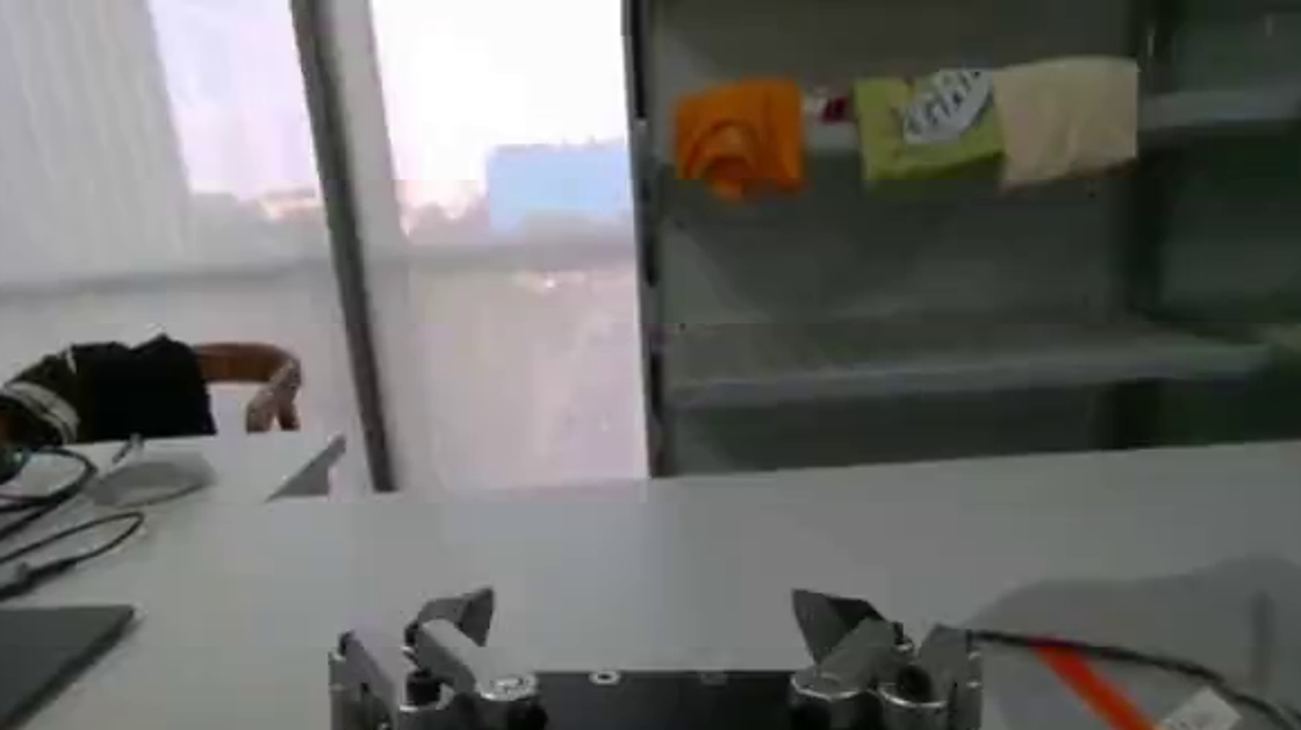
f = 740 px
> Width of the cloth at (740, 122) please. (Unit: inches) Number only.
6.9
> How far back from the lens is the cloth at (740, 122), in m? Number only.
1.024
